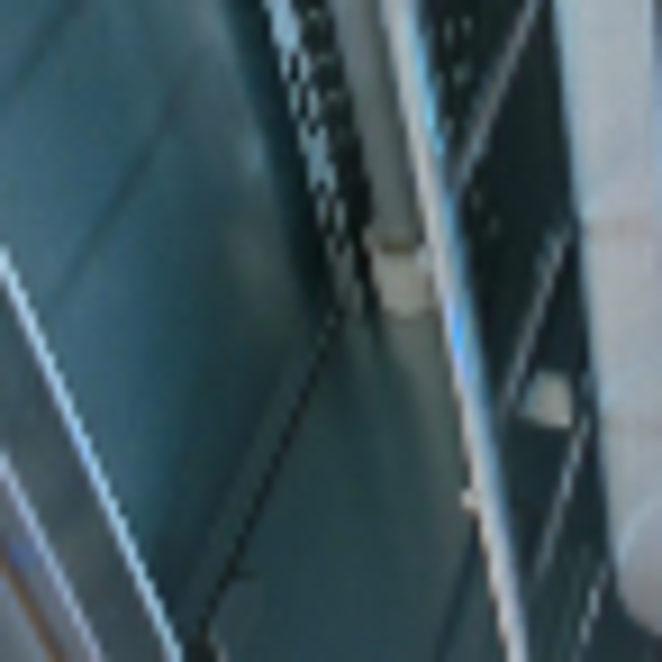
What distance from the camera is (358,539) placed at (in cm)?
20.9

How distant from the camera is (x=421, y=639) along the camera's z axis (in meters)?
0.194

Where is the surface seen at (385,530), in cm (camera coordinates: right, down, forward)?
(1.0, 2.8, 20.8)

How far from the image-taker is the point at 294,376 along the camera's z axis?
0.231m

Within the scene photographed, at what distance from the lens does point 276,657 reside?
19.9 cm

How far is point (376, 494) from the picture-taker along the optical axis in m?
0.213

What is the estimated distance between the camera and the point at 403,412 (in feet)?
0.728

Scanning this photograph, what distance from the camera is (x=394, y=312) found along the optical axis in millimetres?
237

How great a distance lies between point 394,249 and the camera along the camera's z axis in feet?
0.765

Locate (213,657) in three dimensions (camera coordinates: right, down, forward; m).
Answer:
(-0.021, 0.044, 0.202)

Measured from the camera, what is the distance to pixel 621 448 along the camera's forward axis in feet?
0.458
